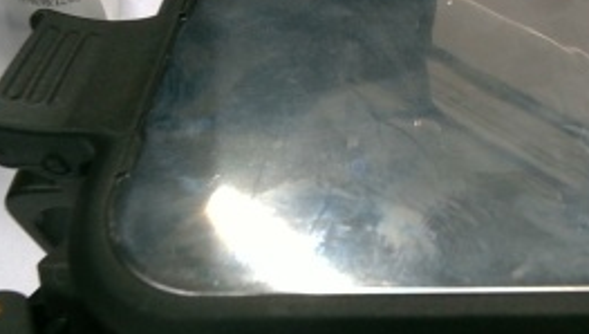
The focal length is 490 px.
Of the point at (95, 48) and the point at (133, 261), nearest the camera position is the point at (133, 261).
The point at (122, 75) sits 93 mm from the camera.
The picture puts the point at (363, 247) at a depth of 64 mm.
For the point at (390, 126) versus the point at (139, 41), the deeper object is the point at (139, 41).
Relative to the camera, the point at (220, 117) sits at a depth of 82 mm.
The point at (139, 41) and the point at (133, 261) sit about 49 mm from each other.
